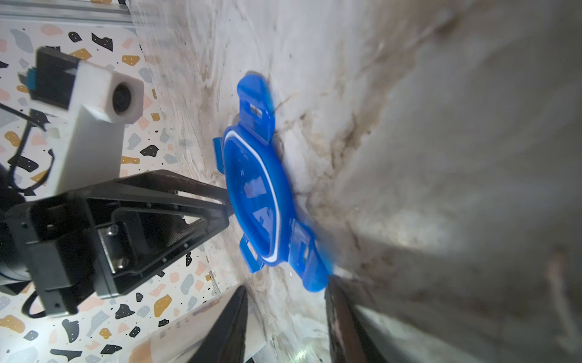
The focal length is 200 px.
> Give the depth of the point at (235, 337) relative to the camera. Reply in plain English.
About 7.5 cm from the camera.
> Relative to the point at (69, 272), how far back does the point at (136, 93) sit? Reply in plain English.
The gap is 4.1 cm.
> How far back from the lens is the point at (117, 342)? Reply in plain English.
Close to 57.0 cm.
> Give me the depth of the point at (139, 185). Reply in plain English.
It's roughly 15.9 cm from the lens.
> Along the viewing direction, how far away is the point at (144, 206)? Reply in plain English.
Estimated at 12.8 cm.
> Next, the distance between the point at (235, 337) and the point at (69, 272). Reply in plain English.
Best guess: 10.9 cm.
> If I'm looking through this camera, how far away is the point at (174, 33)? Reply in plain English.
Looks like 20.1 cm.
